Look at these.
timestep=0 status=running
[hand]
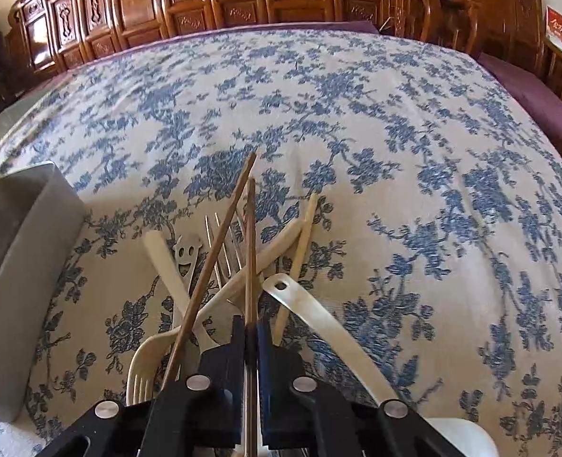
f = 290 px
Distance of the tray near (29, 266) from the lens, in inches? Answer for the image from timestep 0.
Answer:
6
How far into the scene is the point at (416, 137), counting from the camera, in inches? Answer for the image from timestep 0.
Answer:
10
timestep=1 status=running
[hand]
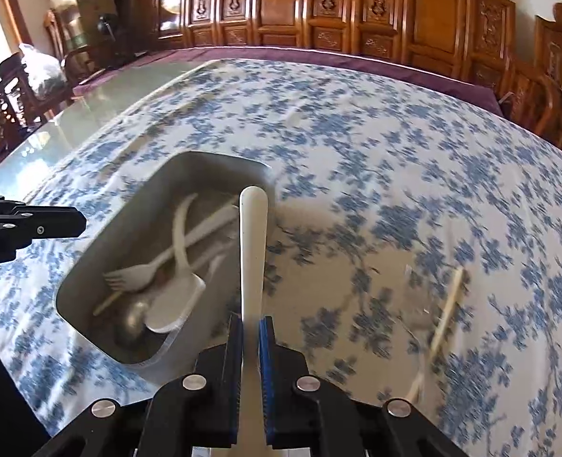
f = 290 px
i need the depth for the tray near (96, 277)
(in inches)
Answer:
9
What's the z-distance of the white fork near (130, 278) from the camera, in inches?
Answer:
9
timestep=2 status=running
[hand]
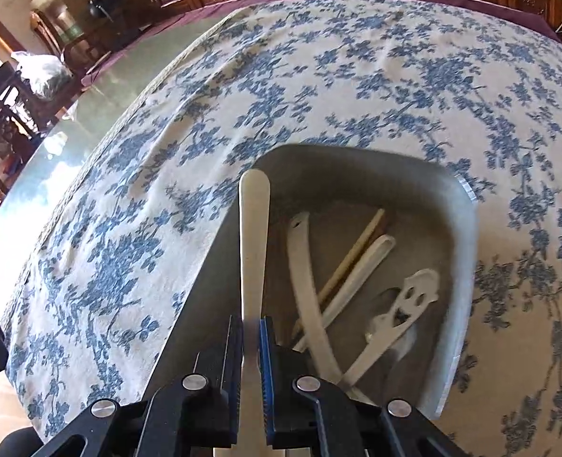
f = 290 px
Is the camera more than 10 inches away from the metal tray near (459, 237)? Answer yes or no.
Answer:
no
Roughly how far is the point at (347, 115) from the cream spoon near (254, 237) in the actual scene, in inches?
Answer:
7
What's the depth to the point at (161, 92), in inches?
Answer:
15
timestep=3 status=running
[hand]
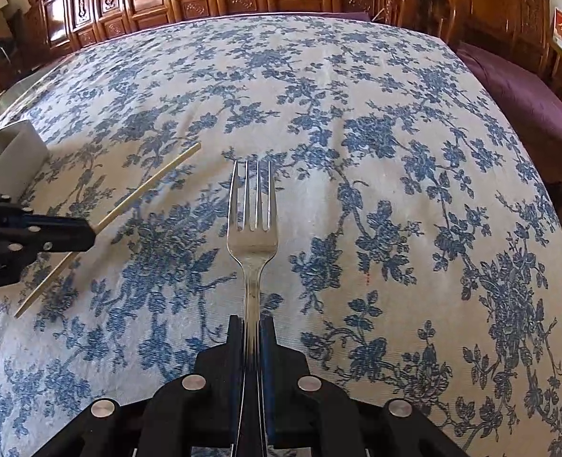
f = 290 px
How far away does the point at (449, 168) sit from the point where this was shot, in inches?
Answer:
8
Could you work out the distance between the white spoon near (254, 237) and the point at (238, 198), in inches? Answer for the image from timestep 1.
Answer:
7
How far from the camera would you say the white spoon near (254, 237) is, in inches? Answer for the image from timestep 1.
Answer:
5
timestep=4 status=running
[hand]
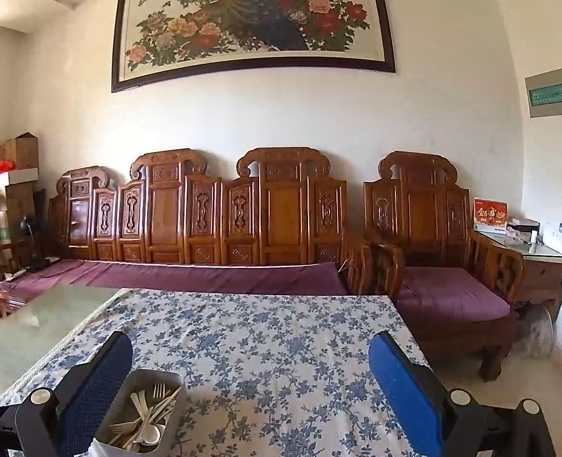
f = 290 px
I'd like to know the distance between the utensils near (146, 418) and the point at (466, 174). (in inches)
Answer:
78
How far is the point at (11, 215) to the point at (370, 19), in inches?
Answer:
108
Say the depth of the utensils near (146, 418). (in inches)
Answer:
16
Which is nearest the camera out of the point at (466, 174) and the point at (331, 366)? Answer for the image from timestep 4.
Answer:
point at (331, 366)
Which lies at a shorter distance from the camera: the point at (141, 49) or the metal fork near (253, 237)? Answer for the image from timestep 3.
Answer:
metal fork near (253, 237)
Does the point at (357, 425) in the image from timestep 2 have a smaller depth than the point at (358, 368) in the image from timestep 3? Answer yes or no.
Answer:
yes
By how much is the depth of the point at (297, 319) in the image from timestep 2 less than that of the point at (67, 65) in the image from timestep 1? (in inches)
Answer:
40
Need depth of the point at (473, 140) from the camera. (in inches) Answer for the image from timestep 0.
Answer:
10
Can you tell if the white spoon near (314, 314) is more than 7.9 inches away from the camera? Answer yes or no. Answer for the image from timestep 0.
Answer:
no
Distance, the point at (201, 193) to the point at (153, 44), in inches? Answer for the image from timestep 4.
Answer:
43
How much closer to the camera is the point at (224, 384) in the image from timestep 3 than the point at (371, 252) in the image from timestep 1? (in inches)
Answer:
7
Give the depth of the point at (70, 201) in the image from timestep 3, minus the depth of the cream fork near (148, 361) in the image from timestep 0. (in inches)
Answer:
3
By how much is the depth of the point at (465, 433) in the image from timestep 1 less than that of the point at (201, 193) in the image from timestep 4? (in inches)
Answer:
60
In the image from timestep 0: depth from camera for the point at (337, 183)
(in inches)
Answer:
9
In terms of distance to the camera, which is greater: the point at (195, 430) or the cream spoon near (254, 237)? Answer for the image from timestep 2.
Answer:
cream spoon near (254, 237)
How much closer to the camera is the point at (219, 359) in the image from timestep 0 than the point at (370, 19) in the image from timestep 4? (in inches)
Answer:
53
